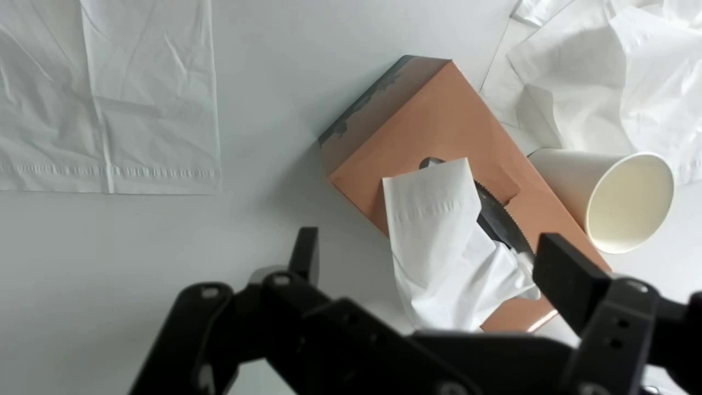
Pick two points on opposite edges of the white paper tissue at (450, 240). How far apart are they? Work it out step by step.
True size ≈ 11.7 cm
Edges: (425, 167), (481, 325)
Size in pixels = sqrt((481 - 425)^2 + (325 - 167)^2) = 168 px
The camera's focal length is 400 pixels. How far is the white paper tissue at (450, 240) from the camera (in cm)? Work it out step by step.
Distance from the camera = focal length * true size / size in pixels = 400 * 11.7 / 168 = 27.9 cm
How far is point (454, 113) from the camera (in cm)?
27.2
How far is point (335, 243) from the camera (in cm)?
43.1
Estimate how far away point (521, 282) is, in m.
0.295
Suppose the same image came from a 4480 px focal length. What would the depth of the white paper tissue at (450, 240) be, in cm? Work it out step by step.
Distance from the camera = focal length * true size / size in pixels = 4480 * 11.7 / 168 = 312.0 cm
